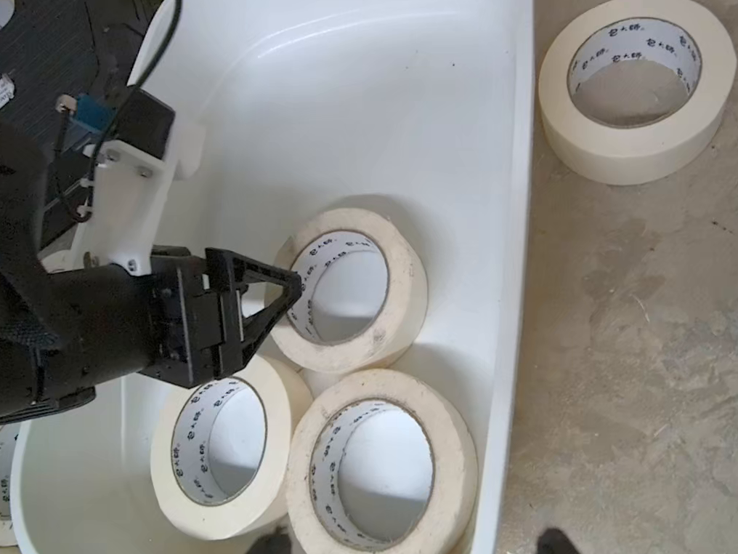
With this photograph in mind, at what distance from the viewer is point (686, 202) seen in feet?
0.998

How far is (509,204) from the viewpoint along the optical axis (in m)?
0.253

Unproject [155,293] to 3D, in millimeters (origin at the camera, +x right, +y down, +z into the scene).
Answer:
(-112, 8, 268)

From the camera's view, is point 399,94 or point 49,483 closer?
point 49,483

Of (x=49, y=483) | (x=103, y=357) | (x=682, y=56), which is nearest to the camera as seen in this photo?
(x=103, y=357)

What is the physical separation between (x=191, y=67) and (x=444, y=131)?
244 millimetres

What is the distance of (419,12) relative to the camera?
429mm

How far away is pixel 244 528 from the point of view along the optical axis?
31.7cm

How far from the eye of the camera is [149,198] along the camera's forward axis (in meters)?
0.275

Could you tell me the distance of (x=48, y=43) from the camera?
0.528m

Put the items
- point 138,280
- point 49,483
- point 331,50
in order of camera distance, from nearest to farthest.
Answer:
1. point 138,280
2. point 49,483
3. point 331,50

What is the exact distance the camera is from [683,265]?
0.294 metres

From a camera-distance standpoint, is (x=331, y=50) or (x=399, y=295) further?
(x=331, y=50)

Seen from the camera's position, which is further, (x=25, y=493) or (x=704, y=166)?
(x=25, y=493)

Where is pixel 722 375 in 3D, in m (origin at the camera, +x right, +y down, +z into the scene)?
(0.205, 0.053, 0.268)

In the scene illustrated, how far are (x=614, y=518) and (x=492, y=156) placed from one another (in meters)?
0.239

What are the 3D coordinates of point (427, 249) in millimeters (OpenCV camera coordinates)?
(45, -19, 365)

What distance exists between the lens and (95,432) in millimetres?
383

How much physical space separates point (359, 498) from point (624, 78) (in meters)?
0.335

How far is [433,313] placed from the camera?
1.138 ft

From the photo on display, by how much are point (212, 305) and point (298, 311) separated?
0.348 feet

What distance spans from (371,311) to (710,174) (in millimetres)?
245

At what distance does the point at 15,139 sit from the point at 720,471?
0.367m
